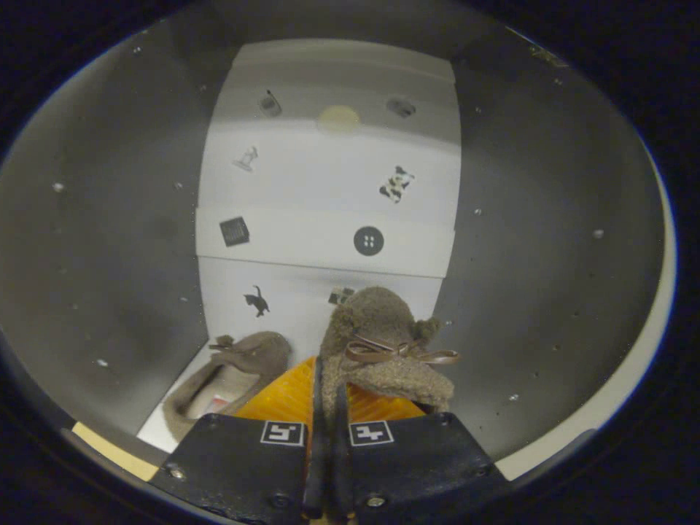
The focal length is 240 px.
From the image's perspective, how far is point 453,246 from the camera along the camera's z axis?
0.307 meters

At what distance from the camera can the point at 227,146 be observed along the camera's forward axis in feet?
0.824

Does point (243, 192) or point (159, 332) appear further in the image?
point (243, 192)

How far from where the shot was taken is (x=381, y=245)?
0.991 feet

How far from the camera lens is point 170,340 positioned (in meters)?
0.213

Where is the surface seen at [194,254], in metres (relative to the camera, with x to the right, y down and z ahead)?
(-0.210, -0.014, 0.276)

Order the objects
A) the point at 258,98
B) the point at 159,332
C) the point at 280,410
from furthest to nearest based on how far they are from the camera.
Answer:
the point at 258,98 > the point at 159,332 > the point at 280,410

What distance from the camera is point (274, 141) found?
0.848 ft

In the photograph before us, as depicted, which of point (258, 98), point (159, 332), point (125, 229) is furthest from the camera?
point (258, 98)

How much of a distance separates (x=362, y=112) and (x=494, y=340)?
34.1cm

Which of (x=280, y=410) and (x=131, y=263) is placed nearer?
(x=280, y=410)

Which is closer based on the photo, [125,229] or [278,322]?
[125,229]

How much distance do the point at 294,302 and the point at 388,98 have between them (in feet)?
1.174

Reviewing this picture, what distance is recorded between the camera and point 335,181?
0.280 metres

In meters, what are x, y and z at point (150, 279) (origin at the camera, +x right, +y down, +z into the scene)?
(-0.201, 0.018, 0.180)

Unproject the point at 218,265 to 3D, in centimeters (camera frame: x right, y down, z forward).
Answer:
(-17.9, 0.4, 29.2)

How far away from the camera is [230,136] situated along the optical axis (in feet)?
0.813

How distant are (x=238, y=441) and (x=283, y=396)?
46 millimetres

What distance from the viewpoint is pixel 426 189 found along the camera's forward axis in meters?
0.290

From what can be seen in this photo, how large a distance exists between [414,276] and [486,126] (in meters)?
0.251

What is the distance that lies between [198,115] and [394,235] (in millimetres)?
313

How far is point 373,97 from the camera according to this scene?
0.251 meters

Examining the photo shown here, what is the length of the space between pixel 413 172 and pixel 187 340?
15.78 inches
